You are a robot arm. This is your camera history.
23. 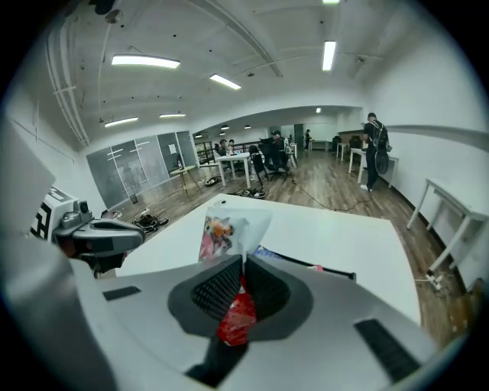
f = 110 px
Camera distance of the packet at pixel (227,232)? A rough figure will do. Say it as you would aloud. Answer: Twelve centimetres
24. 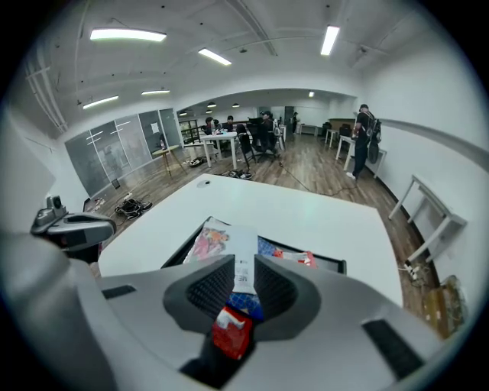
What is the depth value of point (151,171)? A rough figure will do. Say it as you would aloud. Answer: Three hundred sixteen centimetres
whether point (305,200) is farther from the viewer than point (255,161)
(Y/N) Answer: N
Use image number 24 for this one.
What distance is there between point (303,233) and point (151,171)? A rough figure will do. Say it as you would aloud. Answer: Four hundred forty-eight centimetres
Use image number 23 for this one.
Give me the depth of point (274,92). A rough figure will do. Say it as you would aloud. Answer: Three hundred seven centimetres
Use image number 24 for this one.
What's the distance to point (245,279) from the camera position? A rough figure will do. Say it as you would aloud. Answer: Twelve centimetres
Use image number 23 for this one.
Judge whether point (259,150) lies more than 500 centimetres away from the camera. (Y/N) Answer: N
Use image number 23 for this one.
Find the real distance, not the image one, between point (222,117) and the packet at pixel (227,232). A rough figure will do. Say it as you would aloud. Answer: Five hundred thirty-nine centimetres
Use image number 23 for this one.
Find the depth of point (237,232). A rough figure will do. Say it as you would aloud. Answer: Twelve centimetres
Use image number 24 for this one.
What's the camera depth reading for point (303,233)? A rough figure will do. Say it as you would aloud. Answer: Twenty-six centimetres
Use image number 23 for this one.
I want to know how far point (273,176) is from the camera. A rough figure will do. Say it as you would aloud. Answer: Three hundred three centimetres
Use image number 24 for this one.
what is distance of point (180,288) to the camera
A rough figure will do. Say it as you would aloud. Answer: Four centimetres
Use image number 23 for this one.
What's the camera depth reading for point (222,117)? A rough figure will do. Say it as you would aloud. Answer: Four hundred eighteen centimetres
